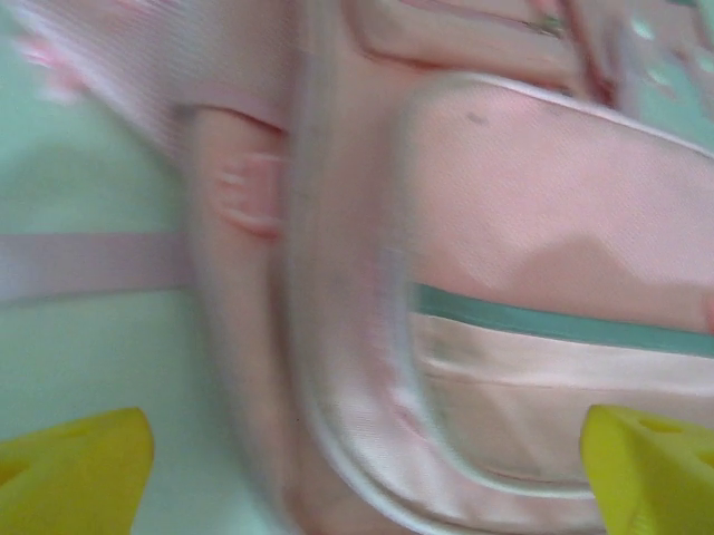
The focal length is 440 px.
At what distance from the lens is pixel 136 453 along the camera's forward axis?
0.293 feet

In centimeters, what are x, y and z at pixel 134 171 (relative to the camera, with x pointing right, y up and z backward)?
(-10.1, 4.3, -19.7)

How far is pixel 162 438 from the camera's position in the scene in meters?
0.185

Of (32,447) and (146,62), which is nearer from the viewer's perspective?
(32,447)

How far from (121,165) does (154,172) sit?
0.046 ft

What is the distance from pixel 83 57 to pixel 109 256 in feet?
0.296

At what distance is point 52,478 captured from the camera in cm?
6.7

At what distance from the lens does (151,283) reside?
19.3 cm

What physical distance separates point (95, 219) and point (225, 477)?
0.127 metres

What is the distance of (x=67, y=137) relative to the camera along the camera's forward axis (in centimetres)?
18.7

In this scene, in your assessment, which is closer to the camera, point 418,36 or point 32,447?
point 32,447

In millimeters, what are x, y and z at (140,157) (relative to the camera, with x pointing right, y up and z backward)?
(-99, 50, -199)

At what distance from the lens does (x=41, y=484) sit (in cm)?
6.4

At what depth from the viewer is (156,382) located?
7.38 inches

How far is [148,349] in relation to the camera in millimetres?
188

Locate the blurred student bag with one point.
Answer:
(524, 223)

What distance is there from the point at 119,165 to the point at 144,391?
0.328 feet
